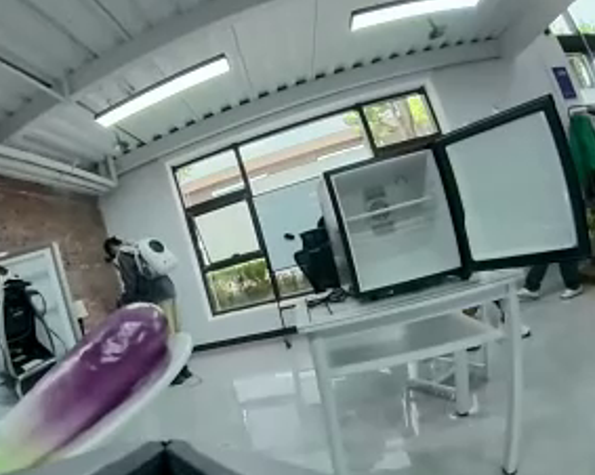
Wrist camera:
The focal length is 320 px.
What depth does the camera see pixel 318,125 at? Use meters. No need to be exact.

4.2

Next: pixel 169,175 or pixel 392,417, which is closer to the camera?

pixel 392,417

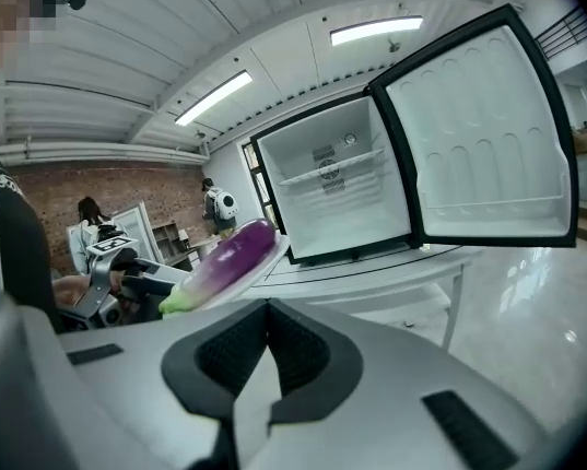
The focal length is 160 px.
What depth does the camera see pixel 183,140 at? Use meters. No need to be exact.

2.6

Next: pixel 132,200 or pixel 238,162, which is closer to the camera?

pixel 132,200

